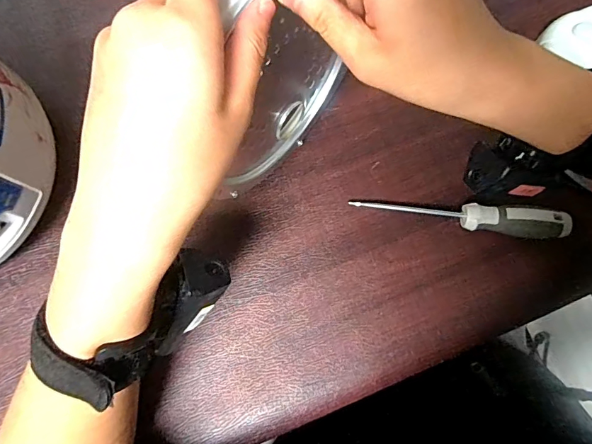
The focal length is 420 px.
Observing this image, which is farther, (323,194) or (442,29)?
(323,194)

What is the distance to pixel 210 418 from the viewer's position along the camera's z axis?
0.346 meters

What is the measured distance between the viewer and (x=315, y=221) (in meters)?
0.372

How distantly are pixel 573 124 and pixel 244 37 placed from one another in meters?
0.175

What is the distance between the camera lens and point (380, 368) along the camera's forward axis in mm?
351

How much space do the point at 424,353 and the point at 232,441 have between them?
0.170 metres

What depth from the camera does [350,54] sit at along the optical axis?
0.195 m

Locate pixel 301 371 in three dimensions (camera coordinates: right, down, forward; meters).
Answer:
(0.005, 0.121, 0.351)

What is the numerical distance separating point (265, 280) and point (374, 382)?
0.404 feet

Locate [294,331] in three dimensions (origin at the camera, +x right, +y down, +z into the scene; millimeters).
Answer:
(0, 91, 357)

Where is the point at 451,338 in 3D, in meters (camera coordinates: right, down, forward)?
(0.134, 0.099, 0.359)

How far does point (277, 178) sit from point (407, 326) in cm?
17.1

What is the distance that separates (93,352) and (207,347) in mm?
161

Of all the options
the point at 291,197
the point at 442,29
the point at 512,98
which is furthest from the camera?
the point at 291,197

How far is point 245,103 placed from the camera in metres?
0.187

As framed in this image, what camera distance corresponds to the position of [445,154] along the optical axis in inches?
14.78

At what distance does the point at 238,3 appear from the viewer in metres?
0.191

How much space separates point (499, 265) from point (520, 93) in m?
0.211

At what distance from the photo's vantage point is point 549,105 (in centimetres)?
20.3

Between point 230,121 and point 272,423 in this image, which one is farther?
point 272,423

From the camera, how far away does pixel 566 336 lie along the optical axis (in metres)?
0.660

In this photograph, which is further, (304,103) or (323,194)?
(323,194)

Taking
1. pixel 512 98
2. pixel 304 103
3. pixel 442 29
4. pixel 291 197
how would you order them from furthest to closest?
1. pixel 291 197
2. pixel 304 103
3. pixel 512 98
4. pixel 442 29
